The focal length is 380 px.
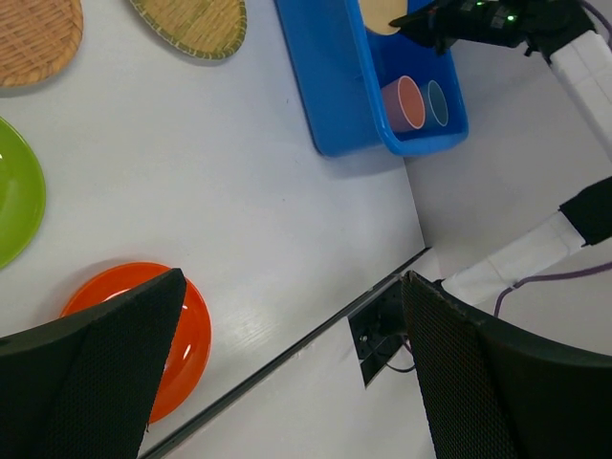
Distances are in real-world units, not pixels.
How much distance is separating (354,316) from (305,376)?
14.2cm

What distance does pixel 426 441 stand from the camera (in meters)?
0.74

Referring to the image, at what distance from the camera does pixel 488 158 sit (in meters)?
0.77

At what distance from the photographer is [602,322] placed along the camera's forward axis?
28.37 inches

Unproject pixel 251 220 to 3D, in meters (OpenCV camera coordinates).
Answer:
(-0.071, -0.017, 0.494)

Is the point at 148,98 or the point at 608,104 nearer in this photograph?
the point at 148,98

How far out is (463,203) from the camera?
0.82 metres

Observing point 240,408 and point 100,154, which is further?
point 240,408

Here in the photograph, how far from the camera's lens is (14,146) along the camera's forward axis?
303 mm

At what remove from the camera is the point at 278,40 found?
58.6 cm

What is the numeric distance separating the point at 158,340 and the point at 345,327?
0.51 meters

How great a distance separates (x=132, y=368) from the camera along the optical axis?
0.10m

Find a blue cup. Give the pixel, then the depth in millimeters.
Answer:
(437,103), 696 millimeters

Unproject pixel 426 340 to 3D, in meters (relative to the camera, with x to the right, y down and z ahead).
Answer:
(0.036, 0.032, 0.113)

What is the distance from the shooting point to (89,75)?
36.3 centimetres

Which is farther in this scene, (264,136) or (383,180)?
(383,180)

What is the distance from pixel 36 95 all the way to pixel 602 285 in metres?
0.91

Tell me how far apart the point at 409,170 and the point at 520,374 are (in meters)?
0.85

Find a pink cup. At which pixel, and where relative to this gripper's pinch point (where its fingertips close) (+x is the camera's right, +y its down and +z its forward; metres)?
[405, 103], offset (0.169, -0.227, 0.460)
